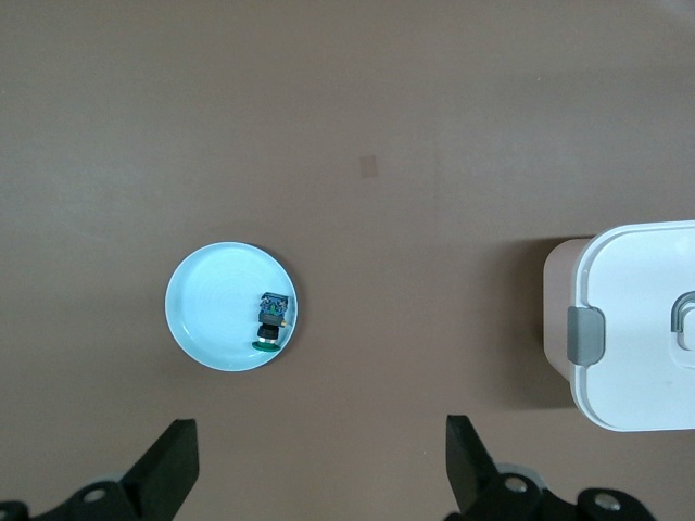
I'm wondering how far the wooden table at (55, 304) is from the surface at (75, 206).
Not in the image
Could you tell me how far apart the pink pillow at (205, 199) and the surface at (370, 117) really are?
Not found
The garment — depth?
Not in this picture
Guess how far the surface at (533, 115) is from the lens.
583 mm
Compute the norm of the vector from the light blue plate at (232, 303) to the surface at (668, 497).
724 mm
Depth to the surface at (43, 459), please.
628 mm
